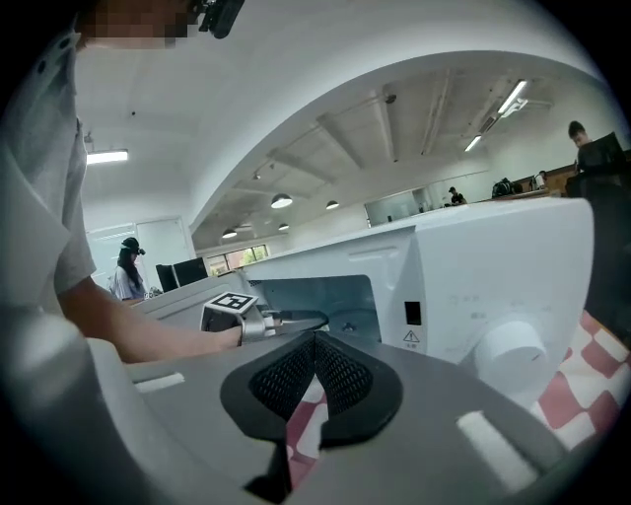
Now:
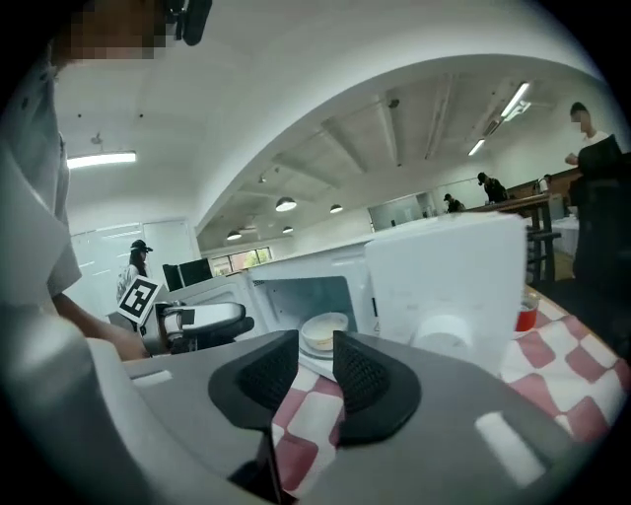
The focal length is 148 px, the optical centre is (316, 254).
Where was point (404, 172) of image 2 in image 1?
[401, 167]
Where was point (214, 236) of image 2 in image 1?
[209, 234]
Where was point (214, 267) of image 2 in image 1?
[210, 266]
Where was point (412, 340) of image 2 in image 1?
[474, 356]
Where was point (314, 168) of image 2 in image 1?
[309, 164]
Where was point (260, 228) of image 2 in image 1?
[256, 225]
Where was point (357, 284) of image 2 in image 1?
[384, 284]
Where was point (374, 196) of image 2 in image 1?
[370, 192]
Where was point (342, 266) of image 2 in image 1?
[364, 262]
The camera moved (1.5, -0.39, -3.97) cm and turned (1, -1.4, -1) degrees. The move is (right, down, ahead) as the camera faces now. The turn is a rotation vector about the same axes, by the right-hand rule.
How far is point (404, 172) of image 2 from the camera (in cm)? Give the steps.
Match in image 1: (401, 167)
Lens distortion: too large to triangulate
Estimated depth ≈ 422.9 cm
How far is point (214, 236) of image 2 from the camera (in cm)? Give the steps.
Match in image 1: (209, 234)
Lens distortion: too large to triangulate
Estimated depth ≈ 464.1 cm
